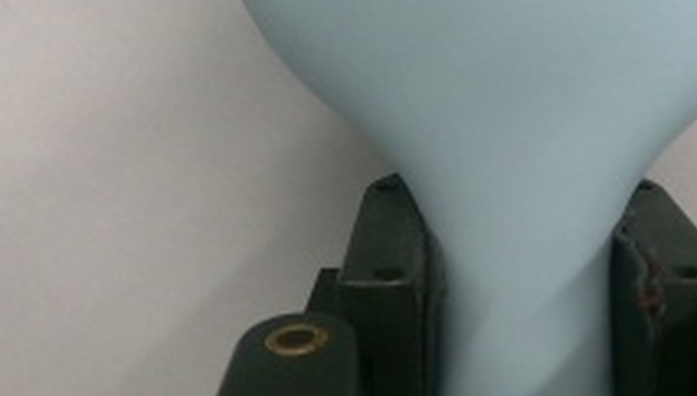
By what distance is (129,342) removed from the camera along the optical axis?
127 mm

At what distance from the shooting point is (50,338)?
12.8cm

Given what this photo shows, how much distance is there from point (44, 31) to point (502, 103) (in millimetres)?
97

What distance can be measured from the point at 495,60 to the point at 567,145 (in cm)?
1.2

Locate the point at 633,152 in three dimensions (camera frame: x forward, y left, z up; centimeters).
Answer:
(7.7, -3.2, 0.5)

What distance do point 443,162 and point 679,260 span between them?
0.094ft

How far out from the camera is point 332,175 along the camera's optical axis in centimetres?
13.0

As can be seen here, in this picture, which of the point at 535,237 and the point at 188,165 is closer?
the point at 535,237

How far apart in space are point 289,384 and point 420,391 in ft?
0.056

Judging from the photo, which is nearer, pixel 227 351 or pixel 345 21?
pixel 345 21

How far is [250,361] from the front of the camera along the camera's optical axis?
71mm

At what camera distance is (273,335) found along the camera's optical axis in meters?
0.076

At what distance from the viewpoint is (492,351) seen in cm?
8.3

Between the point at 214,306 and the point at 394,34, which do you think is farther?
the point at 214,306

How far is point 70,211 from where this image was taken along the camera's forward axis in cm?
13.3

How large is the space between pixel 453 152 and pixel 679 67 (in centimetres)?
2.6

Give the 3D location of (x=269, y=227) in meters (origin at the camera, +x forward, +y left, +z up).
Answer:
(0.129, 0.013, -0.005)

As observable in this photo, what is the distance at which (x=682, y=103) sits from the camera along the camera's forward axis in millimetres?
75

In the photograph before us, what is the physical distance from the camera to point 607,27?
7.2 cm

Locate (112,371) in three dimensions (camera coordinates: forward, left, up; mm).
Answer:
(126, 39, -30)
